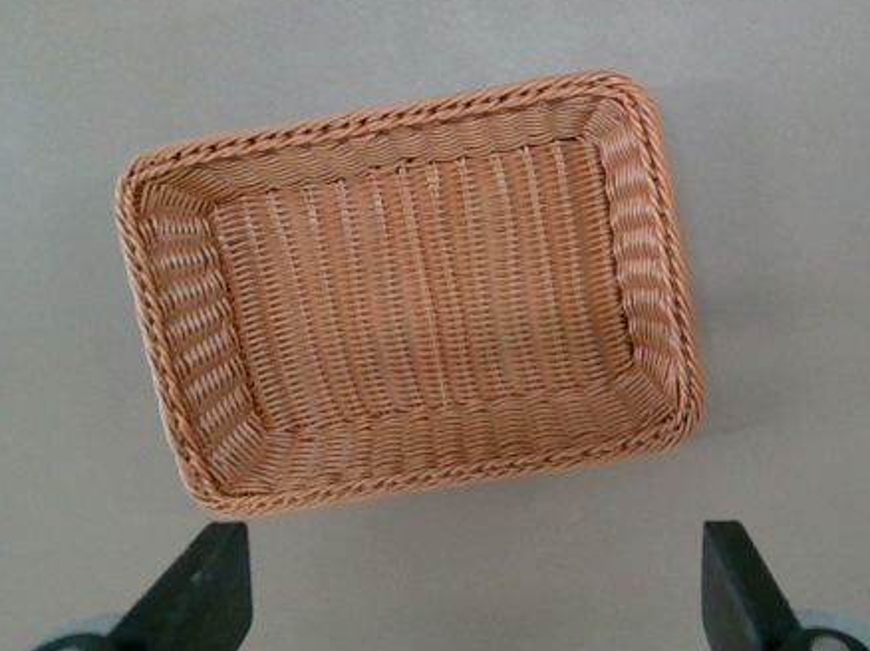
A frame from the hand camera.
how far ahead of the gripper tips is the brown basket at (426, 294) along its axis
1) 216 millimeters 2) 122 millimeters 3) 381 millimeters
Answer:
3
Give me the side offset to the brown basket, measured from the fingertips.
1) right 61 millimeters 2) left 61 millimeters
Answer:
2
